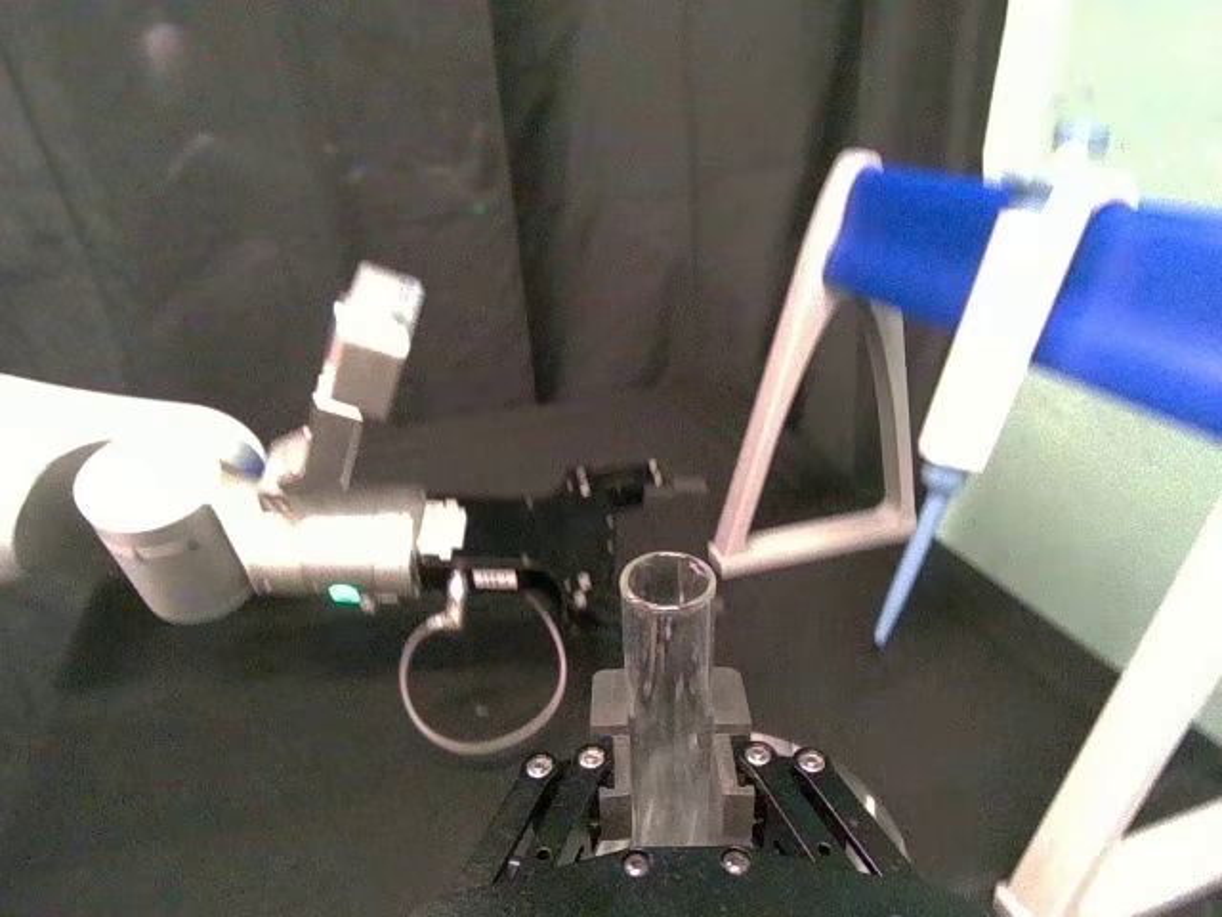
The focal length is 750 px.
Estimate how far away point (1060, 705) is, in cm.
42.2
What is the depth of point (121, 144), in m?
0.610
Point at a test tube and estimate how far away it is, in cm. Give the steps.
Location: (669, 587)
Endpoints: (628, 700), (710, 698)
Span in pixels = sqrt((710 - 628)**2 + (700 - 698)**2) = 82 px
Real span ~ 1.5 cm
Distance = focal length * real span / span in pixels = 750 * 1.5 / 82 = 13.7 cm
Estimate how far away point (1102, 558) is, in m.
0.779
